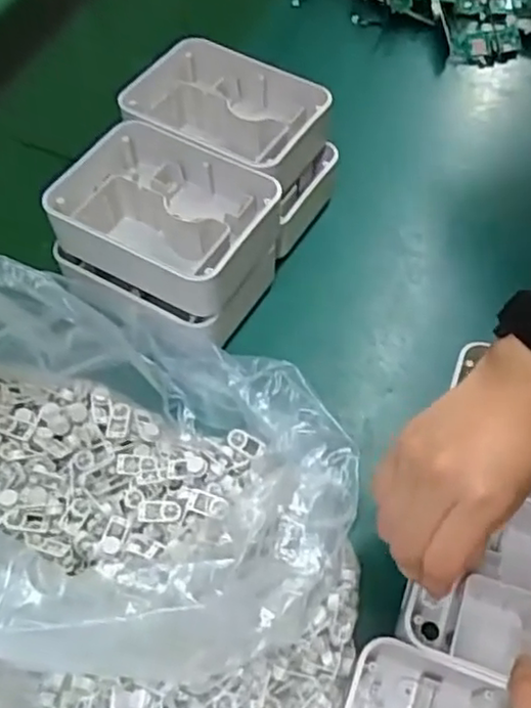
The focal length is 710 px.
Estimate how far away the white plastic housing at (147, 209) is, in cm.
46.6
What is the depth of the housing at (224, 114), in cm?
51.2
